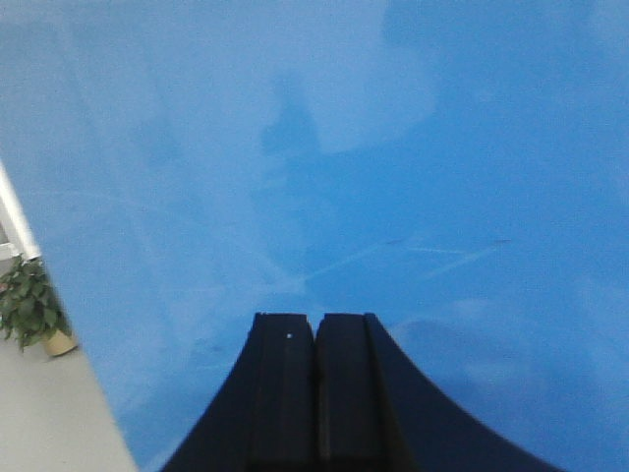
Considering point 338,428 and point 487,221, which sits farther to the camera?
point 487,221

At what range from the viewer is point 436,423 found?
0.07m

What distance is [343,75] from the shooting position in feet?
0.50

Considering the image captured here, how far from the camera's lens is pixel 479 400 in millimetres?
168

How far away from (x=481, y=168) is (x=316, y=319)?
7.7 cm

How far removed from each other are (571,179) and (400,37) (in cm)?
6.5

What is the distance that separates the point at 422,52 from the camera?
14.4 cm

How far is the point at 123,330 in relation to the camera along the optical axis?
0.673ft

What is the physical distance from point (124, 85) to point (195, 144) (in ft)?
0.11

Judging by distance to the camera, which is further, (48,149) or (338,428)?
(48,149)

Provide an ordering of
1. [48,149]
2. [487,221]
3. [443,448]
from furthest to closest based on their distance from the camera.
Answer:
[48,149] > [487,221] > [443,448]

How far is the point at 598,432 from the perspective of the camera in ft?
0.53

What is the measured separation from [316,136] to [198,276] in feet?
0.24

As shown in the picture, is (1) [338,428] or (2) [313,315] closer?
(1) [338,428]

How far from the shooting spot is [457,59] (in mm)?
142

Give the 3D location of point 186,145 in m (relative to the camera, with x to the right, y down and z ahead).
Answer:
(-0.045, -0.027, 0.172)

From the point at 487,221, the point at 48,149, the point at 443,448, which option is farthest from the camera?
the point at 48,149

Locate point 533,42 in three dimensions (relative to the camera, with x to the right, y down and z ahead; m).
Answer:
(0.061, -0.050, 0.136)

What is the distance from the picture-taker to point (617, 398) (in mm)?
156

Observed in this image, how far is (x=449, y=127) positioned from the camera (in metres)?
0.15

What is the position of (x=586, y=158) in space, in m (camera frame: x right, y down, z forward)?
(0.078, -0.018, 0.141)

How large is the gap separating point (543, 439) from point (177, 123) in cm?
16.5

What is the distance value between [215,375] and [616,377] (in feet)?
0.47
